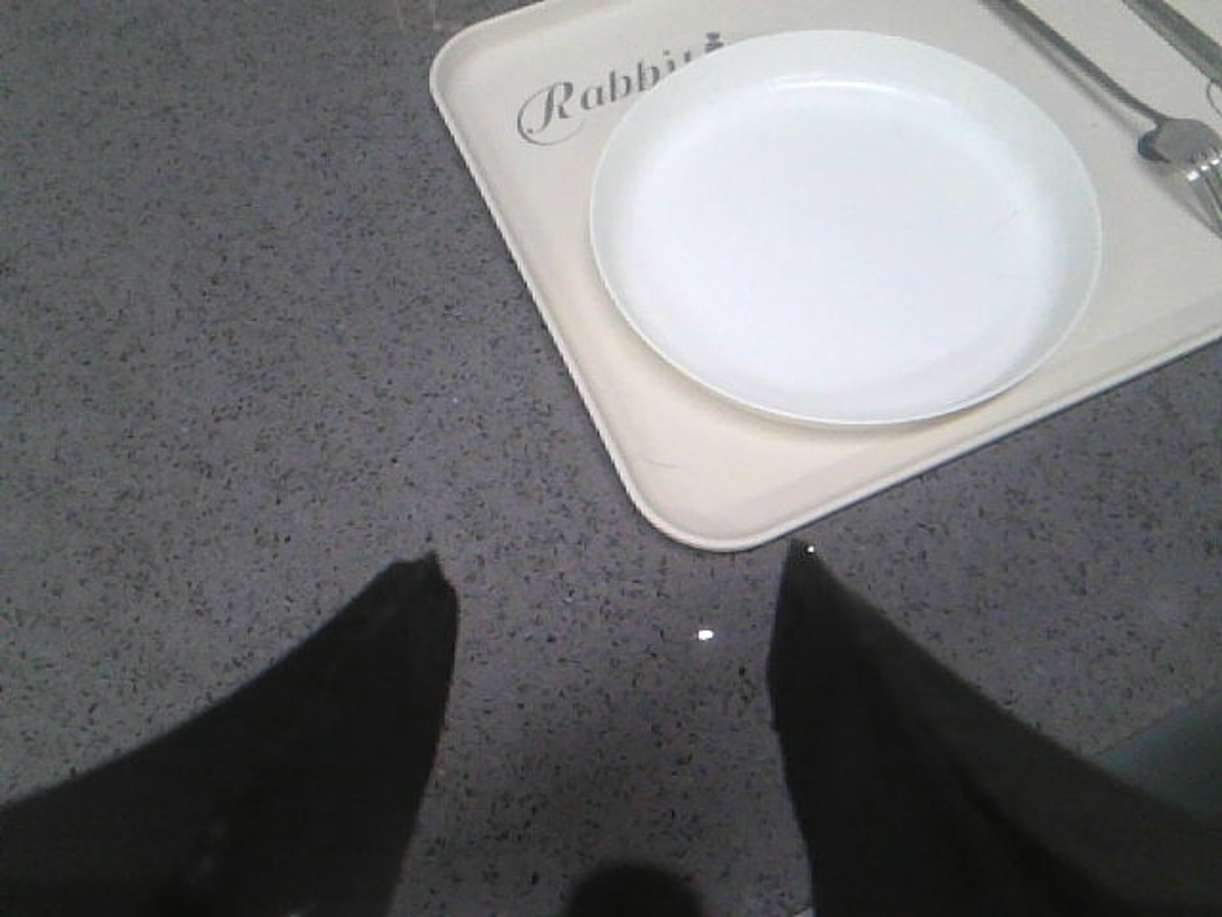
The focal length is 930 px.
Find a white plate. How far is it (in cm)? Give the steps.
Location: (846, 228)
Edge pixels: (590, 227), (1098, 227)
Span in the image = 1098 - 590 = 508 px
True span ≈ 18.4 cm
Distance from the camera = focal length · true span / span in the image = 930 · 18.4 / 508 = 33.7 cm
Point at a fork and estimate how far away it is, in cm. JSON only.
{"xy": [1186, 144], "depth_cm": 37.2}
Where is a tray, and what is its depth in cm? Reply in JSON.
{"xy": [537, 85], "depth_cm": 41.1}
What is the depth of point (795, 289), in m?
0.350
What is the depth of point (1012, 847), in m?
0.067
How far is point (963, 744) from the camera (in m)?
0.078
